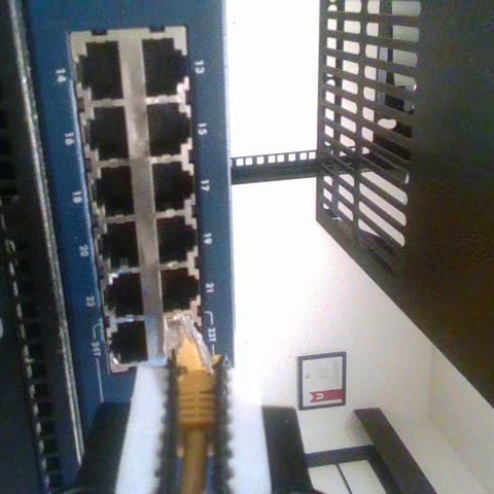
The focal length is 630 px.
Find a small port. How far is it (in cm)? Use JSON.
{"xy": [169, 124], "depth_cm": 15.2}
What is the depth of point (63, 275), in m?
0.158
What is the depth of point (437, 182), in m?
0.375
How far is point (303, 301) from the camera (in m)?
3.593
